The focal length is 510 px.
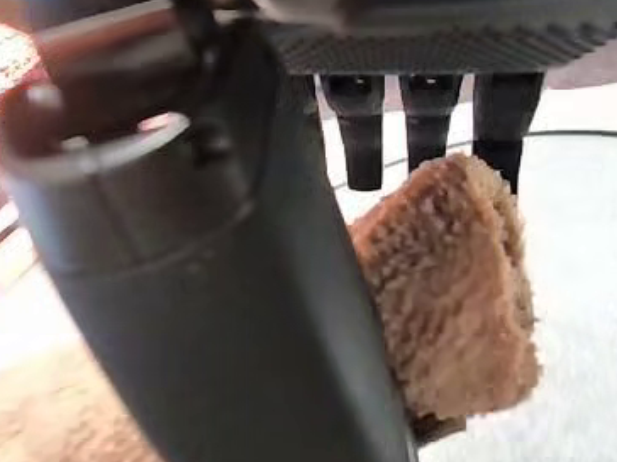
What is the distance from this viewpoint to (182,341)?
0.068 m

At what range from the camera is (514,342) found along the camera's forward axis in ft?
0.330

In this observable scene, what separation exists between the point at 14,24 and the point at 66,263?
0.026m

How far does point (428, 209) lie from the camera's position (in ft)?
0.337

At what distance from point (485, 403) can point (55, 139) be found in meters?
0.091

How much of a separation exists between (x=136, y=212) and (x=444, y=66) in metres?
0.052

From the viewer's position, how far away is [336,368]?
7.6 cm

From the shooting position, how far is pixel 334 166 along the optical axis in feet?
0.509

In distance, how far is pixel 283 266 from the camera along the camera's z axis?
0.215ft

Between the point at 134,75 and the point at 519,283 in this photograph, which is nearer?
the point at 134,75

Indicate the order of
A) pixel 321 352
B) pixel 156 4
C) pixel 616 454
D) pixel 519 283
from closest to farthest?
pixel 156 4 < pixel 321 352 < pixel 519 283 < pixel 616 454

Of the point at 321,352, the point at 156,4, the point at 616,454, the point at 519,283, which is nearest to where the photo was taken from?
the point at 156,4

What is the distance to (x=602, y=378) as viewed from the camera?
0.450 meters

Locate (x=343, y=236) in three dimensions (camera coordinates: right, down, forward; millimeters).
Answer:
(5, 1, 76)

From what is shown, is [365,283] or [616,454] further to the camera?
[616,454]

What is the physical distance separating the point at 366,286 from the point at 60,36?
2.25 inches

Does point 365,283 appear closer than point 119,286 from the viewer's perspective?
No

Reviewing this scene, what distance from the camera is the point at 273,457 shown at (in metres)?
0.084

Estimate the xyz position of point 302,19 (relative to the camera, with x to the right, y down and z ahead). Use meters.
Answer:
(-0.001, -0.025, 0.060)

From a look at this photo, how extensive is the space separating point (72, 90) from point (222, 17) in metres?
0.017

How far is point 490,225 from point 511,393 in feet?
0.118

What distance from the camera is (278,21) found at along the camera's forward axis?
0.061m

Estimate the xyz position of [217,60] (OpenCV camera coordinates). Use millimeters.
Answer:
(-9, -18, 56)
